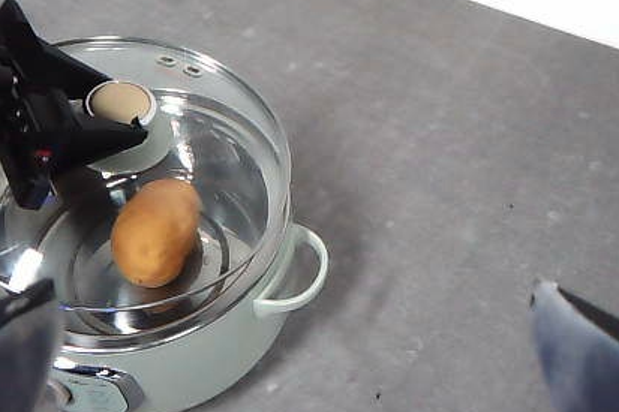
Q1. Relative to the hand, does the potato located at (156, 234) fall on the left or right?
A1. Left for the potato located at (156, 234).

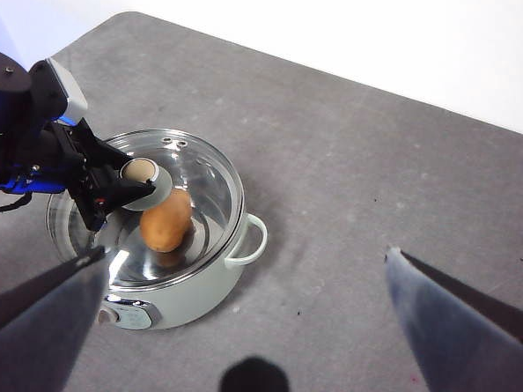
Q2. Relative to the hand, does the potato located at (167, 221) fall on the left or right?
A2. Left for the potato located at (167, 221).

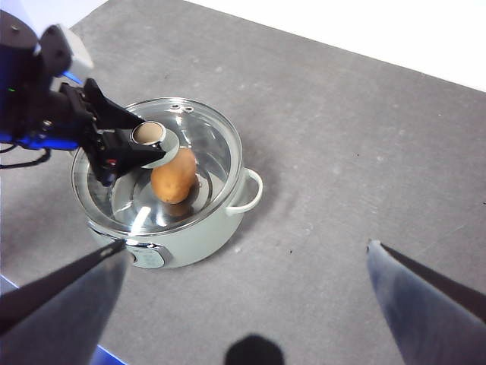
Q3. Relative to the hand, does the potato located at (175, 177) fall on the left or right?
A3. Left for the potato located at (175, 177).

